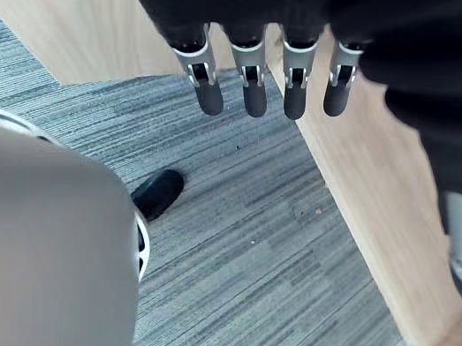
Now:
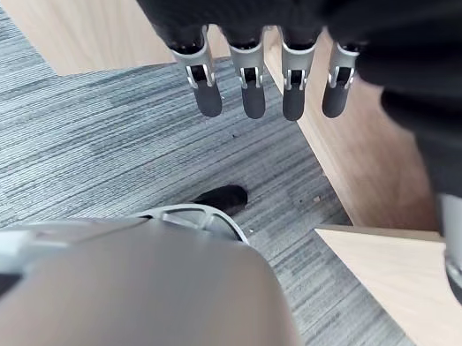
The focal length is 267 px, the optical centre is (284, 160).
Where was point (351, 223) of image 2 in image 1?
[350, 234]
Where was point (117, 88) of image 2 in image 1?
[121, 96]
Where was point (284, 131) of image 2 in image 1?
[287, 143]
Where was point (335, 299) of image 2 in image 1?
[332, 309]
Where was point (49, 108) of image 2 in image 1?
[49, 115]
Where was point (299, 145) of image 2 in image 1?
[303, 157]
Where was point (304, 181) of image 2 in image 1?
[306, 193]
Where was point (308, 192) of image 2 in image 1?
[310, 204]
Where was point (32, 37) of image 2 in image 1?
[37, 51]
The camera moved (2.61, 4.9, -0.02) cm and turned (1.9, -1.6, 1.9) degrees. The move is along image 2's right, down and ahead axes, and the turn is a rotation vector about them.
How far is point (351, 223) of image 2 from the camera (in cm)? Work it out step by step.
Match in image 1: (350, 234)
Lens distortion: small
Without the rotation = (350, 234) rotated by (-1.9, 1.6, -1.9) degrees = (361, 242)
Disparity in y = 242 - 223 = 19 px
Pixels from centre = 242 - 160 = 82 px
Depth = (focal length * move down - pixels from centre * move ahead) / disparity = (267 * 4.9 - 82 * (-0.02)) / 19 = (1308.3 - (-1.64)) / 19 = 1309.94 / 19 = 68.9 cm
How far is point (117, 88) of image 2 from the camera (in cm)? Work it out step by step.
Match in image 1: (121, 96)
Lens distortion: small
Without the rotation = (121, 96) rotated by (-1.9, 1.6, -1.9) degrees = (130, 111)
Disparity in y = 111 - 88 = 23 px
Pixels from centre = 111 - 160 = -49 px
Depth = (focal length * move down - pixels from centre * move ahead) / disparity = (267 * 4.9 - (-49) * (-0.02)) / 23 = (1308.3 - 0.98) / 23 = 1307.32 / 23 = 56.8 cm
